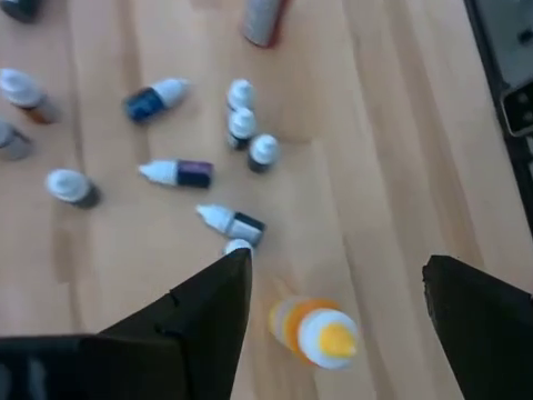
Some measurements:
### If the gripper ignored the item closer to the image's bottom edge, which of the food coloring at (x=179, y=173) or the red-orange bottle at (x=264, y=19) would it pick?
the red-orange bottle

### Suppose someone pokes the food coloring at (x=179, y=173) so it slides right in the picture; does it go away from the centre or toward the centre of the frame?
toward the centre

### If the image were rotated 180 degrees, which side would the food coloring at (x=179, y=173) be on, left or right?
right

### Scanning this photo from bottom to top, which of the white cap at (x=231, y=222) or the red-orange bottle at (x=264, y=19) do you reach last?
the red-orange bottle

